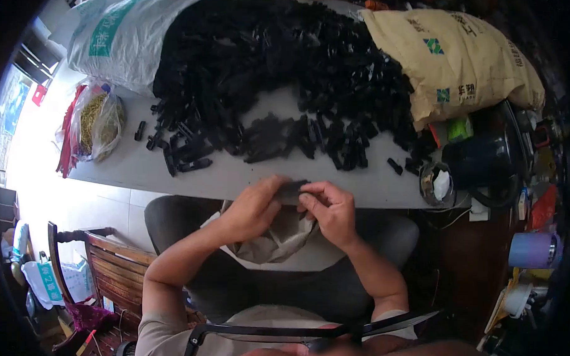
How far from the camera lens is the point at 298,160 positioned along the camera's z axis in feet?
1.273

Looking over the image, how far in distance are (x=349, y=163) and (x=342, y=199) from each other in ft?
0.386

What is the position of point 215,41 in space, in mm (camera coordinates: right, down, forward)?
(-150, -300, 322)

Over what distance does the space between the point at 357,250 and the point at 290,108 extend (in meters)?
0.318

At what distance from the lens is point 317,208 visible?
30.9 cm

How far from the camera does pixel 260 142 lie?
38.1cm

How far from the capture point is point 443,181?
0.368m

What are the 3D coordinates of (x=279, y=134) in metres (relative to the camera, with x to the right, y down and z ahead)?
(-0.012, -0.088, 0.386)

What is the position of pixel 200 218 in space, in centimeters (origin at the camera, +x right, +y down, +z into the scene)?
(-21.8, 10.3, 45.4)

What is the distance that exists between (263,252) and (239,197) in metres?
0.262

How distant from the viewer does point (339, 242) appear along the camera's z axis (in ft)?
1.035

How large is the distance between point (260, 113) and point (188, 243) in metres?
0.291

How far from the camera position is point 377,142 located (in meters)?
0.416

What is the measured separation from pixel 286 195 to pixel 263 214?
0.210 ft

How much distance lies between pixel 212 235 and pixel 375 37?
2.012 ft

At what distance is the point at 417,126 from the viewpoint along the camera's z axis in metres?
0.398

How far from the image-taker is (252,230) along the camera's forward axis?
28.7 centimetres

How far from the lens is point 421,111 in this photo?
14.74 inches
